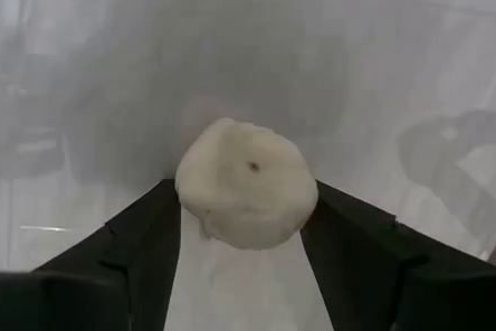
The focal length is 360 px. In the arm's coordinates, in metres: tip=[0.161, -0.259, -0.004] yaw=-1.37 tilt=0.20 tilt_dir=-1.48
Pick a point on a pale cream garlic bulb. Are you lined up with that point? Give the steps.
Pale cream garlic bulb: pixel (244, 180)
Spot straight below the gripper: (235, 196)
Offset right in the image ~ -0.004 m
Offset up in the image ~ 0.016 m
Image right, in the arm's axes = (cos(yaw), sin(yaw)) = (cos(-1.37), sin(-1.37)) = (0.199, -0.980)
Image up, in the arm's axes = (-sin(yaw), cos(yaw)) = (0.980, 0.199)
Move = offset right * image right + offset up * image up = -0.004 * (0.199, -0.980) + 0.016 * (0.980, 0.199) = (0.015, 0.007) m
Goal = tip + move = (0.161, -0.259) + (0.015, 0.007) = (0.176, -0.252) m
Length of the move = sqrt(0.015**2 + 0.007**2) = 0.017 m
Lined up (within 0.02 m)? 0.017 < 0.02, so yes
